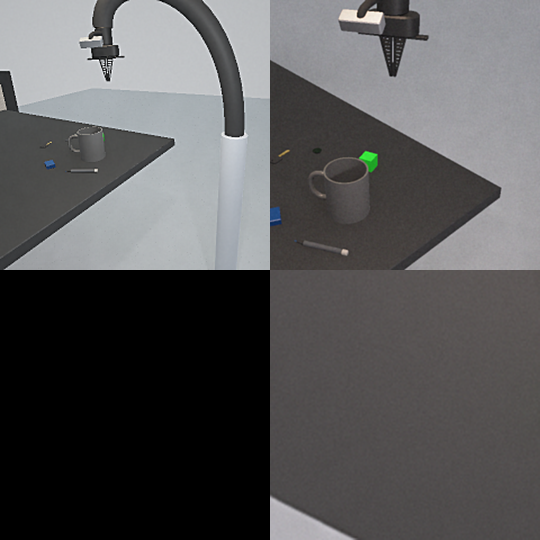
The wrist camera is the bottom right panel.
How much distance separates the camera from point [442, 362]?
358 millimeters
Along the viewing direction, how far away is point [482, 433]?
367 millimeters
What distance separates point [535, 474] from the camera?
370 millimeters
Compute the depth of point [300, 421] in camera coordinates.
384 millimeters
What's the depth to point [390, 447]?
380 millimeters
